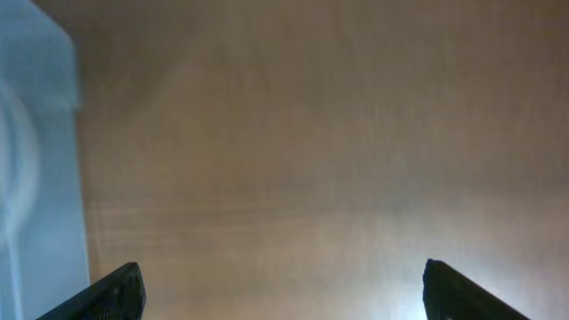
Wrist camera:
the container at (x=15, y=127) forward distance from tips along the gripper's pointing direction - 6.2 inches
left or right from the jaws to the container at (x=15, y=127) - left
